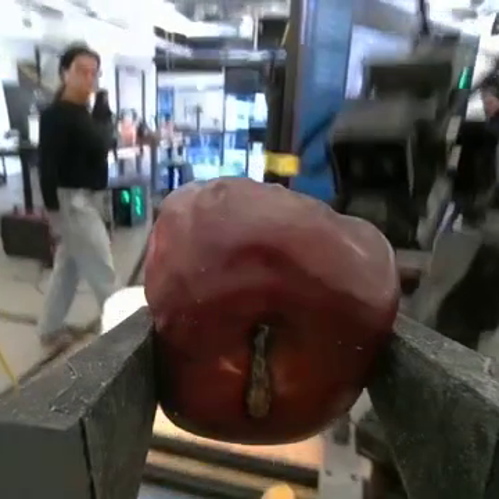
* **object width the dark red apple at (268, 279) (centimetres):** 5
